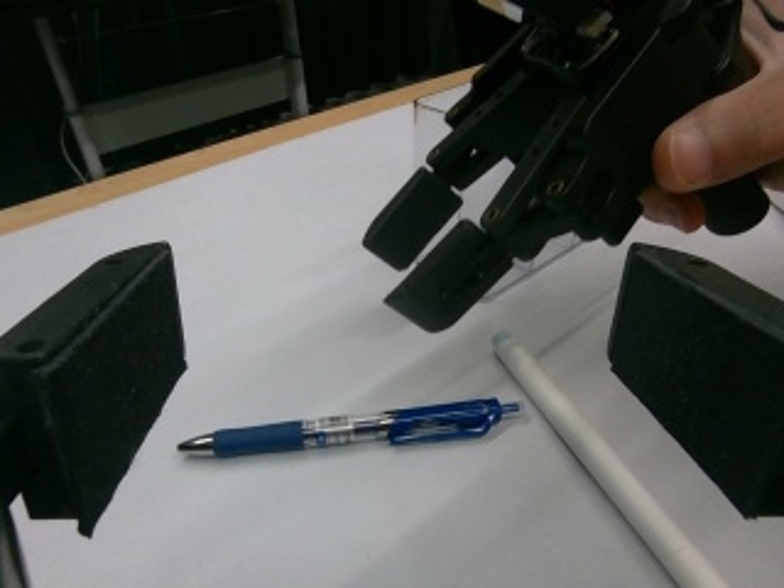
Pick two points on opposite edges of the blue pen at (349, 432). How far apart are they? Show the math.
Actual size ~ 14.1 cm
Endpoints: (185, 451), (506, 415)
Size in the image = sqrt((506 - 185)**2 + (451 - 415)**2) = 323 px
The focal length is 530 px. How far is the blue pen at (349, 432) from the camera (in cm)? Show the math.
Depth = focal length * actual size / size in the image = 530 * 14.1 / 323 = 23.1 cm
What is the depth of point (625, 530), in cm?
19.4
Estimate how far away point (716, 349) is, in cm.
7.0
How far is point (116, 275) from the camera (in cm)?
8.8
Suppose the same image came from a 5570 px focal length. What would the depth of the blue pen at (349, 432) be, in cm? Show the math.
Depth = focal length * actual size / size in the image = 5570 * 14.1 / 323 = 243.1 cm
